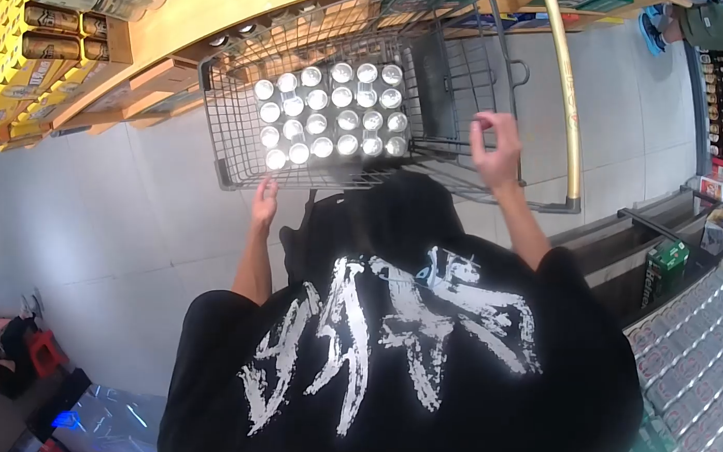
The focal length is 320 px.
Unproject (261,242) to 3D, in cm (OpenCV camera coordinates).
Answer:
(-19.2, 3.3, 59.2)

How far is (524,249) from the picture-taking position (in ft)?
1.433

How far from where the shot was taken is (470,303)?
32.5 cm

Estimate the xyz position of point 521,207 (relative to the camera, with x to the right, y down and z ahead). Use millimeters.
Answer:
(258, -27, 464)

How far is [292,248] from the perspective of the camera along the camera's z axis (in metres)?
0.592

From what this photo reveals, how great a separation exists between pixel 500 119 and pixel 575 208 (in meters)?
0.251

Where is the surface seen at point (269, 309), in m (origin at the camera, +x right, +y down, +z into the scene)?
(-0.109, 0.100, 0.360)

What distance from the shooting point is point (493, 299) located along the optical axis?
0.310 meters

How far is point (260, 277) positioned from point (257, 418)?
308 mm

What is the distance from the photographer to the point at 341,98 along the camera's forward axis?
77.4cm

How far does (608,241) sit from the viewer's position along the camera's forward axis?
1.275 metres

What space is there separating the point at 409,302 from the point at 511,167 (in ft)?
0.957

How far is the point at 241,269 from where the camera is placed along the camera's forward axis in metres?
0.514

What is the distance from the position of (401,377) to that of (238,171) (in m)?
0.797

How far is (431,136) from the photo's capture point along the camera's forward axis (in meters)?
0.769

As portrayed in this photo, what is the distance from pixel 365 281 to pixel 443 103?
530mm

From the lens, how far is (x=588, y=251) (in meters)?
1.273

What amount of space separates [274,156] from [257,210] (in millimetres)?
208
